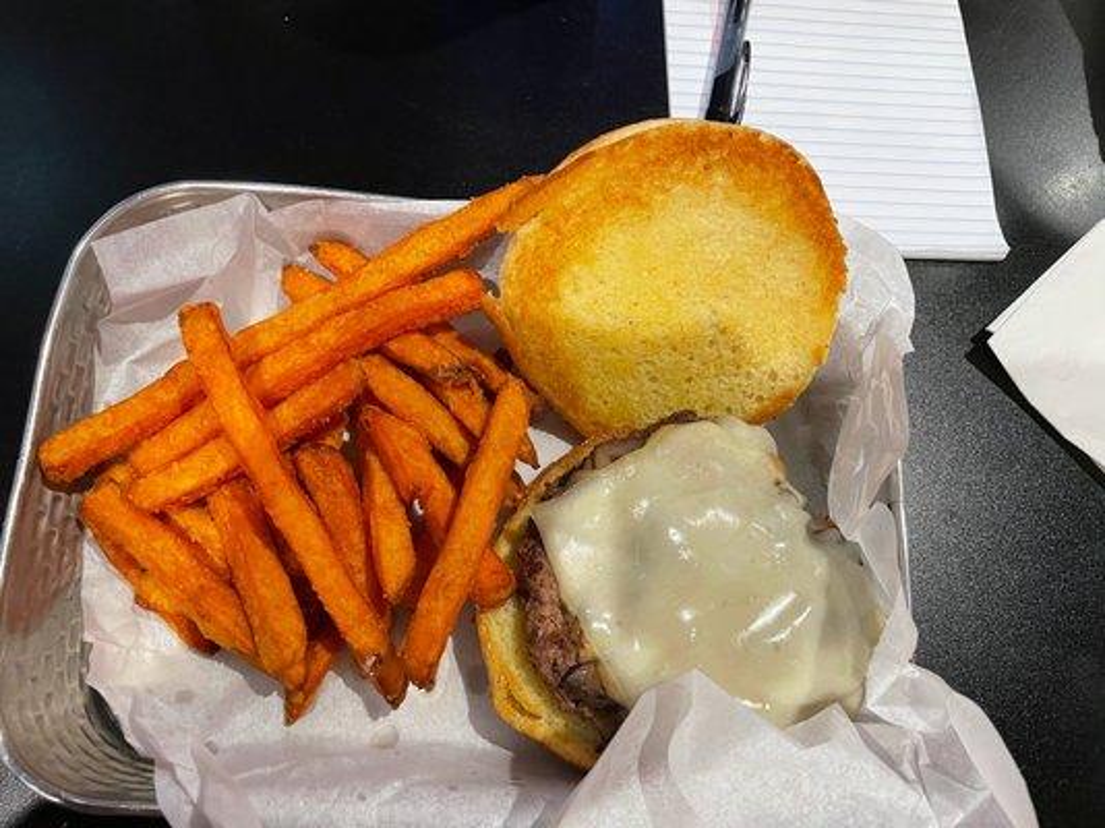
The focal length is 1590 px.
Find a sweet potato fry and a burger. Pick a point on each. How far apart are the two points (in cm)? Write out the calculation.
Sweet potato fry: at (276, 336), depth: about 49.8 cm
Burger: at (671, 437), depth: about 49.7 cm
Offset across the image: about 12.7 cm
Depth offset = 49.8 - 49.7 = 0.1 cm
Straight-line distance = sqrt(offset across the image^2 + depth offset^2) = sqrt(12.7^2 + 0.1^2) = 12.7 cm
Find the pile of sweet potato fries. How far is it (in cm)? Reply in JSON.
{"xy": [317, 468], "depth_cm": 49.5}
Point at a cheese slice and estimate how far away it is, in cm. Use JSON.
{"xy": [712, 576], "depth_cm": 47.8}
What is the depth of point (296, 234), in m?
0.555
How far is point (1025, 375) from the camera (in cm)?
61.1
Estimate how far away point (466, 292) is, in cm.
50.8
